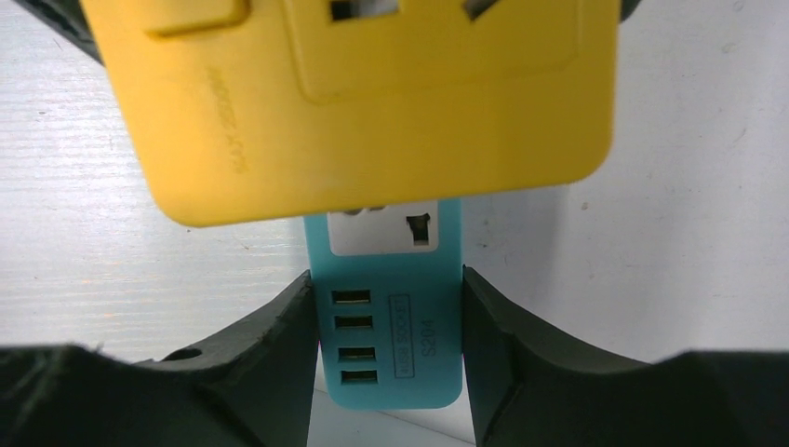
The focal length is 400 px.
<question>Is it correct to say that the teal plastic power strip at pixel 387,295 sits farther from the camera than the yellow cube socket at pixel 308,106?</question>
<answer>yes</answer>
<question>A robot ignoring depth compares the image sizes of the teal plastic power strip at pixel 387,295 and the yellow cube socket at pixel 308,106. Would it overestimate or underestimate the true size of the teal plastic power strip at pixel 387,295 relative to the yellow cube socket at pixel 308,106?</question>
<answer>underestimate</answer>
